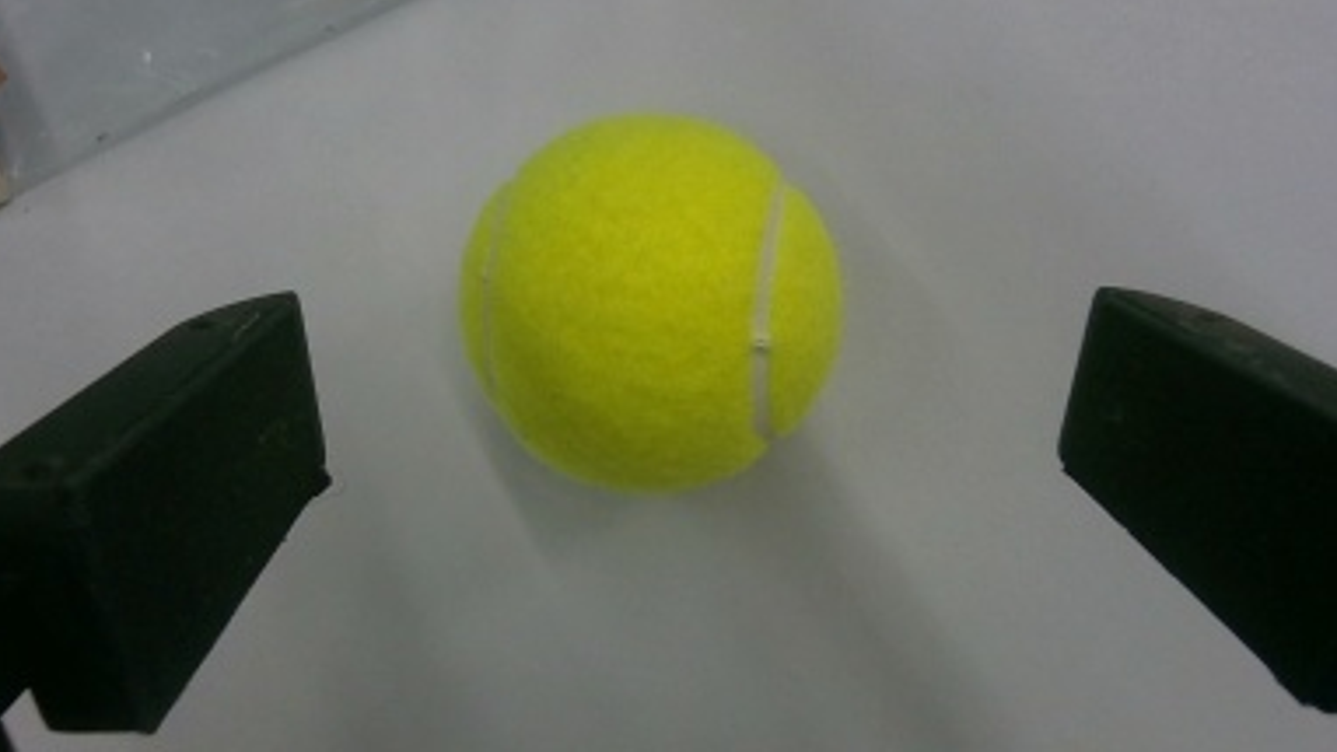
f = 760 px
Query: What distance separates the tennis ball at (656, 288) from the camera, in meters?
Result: Maybe 0.108 m.
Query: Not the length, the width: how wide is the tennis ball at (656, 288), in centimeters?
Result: Best guess: 5.9 cm.
